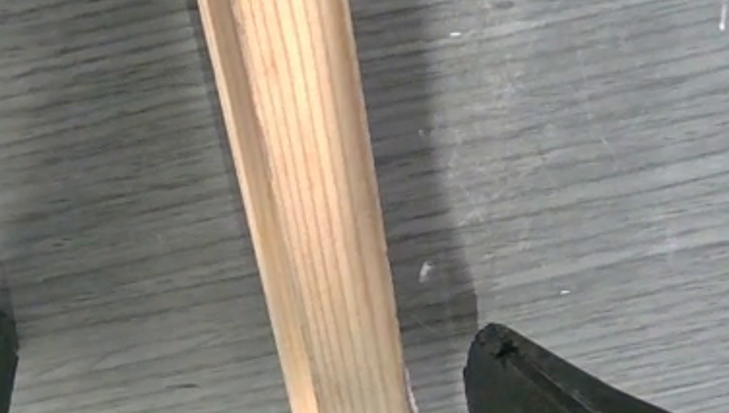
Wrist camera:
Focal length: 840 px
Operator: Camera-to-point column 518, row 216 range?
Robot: 151 mm
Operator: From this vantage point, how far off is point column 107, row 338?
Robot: 147 mm
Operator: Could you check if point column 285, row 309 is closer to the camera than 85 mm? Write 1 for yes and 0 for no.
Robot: 0
